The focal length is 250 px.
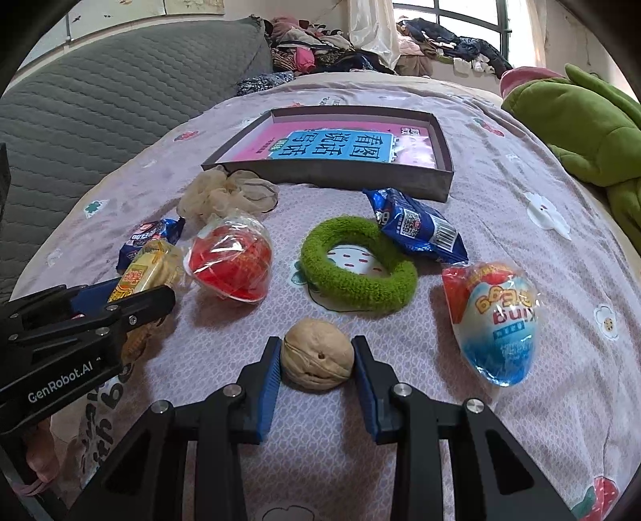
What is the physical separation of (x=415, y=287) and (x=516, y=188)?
0.774ft

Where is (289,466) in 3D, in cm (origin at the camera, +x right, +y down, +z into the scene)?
(-1.3, 8.3, 8.7)

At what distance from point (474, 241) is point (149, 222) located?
316 mm

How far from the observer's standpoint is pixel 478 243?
168mm

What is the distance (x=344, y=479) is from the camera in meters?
0.08

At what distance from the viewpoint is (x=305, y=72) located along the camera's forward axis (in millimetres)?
1207

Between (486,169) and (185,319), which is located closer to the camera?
(185,319)

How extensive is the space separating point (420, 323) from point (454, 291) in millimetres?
26

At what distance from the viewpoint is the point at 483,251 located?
16.2cm

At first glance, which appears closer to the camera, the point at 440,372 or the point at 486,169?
the point at 440,372

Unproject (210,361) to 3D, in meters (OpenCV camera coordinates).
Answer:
(-0.060, 0.045, 0.123)

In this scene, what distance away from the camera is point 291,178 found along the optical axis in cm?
25.1

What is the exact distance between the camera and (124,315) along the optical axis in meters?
0.09

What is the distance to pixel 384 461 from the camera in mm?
84

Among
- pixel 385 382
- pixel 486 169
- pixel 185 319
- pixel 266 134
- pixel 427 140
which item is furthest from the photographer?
pixel 266 134

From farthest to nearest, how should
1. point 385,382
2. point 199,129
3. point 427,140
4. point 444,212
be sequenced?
point 199,129 → point 427,140 → point 444,212 → point 385,382

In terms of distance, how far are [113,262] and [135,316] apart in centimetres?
17.7

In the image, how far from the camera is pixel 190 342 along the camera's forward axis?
13.3 cm

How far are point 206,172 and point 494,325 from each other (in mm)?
246

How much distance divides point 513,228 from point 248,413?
25.0 cm

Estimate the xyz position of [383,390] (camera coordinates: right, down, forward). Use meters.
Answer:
(0.023, 0.038, 0.077)

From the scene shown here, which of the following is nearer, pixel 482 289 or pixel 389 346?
pixel 482 289

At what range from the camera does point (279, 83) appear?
97.2 cm
